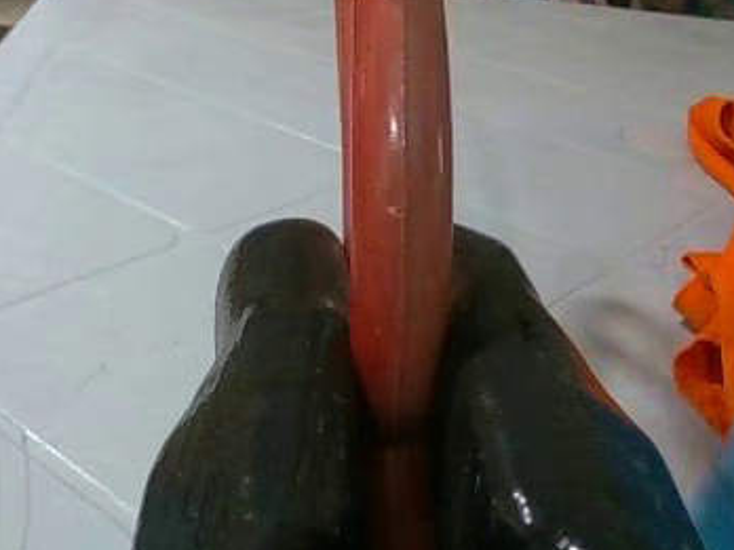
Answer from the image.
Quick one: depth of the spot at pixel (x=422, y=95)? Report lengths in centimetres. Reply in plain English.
In this image, the depth of the spot at pixel (x=422, y=95) is roughly 6.9 centimetres.
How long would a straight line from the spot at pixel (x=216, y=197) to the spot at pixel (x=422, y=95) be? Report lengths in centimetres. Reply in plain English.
Going straight from the spot at pixel (x=216, y=197) to the spot at pixel (x=422, y=95) covers 29.7 centimetres.
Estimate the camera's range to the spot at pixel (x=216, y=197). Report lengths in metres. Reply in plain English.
The spot at pixel (x=216, y=197) lies at roughly 0.357 metres from the camera.
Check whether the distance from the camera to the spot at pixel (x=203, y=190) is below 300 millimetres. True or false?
False.
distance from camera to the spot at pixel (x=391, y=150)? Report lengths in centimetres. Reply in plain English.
From the lens, the spot at pixel (x=391, y=150) is about 6.9 centimetres away.
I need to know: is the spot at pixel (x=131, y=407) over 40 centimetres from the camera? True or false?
False.
